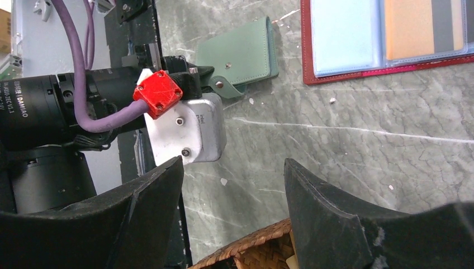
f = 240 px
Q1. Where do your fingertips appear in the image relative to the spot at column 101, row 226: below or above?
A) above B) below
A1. A

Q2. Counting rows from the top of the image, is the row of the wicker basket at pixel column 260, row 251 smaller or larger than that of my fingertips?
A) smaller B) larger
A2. B

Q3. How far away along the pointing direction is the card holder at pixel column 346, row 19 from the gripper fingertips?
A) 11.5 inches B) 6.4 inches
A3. B

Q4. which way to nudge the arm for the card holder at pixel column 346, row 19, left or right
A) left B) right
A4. B

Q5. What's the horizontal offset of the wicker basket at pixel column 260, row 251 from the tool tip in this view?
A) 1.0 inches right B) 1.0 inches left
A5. A

